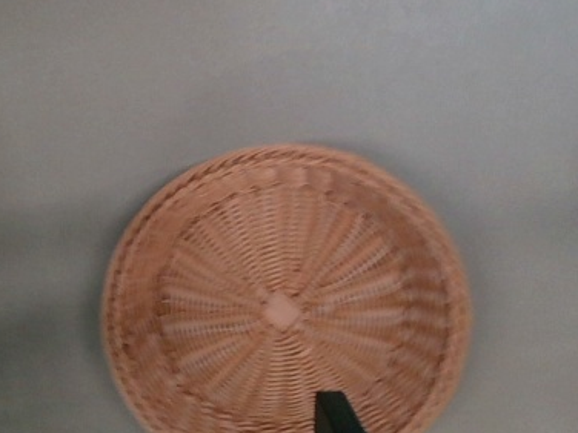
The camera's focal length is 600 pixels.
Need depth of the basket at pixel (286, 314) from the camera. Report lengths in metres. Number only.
0.523
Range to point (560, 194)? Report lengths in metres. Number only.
0.532
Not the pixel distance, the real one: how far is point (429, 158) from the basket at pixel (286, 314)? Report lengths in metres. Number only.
0.179
